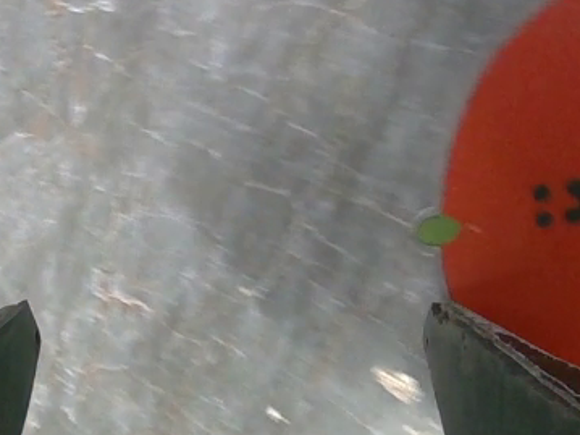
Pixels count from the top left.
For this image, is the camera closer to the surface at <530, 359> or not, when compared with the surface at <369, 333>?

Yes.

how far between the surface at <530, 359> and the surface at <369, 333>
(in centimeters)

Around 5.8 centimetres.

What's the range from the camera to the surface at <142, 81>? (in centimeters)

Around 19.2 centimetres.

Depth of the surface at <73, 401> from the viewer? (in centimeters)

Around 21.2 centimetres.

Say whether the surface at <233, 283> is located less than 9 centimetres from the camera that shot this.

No.

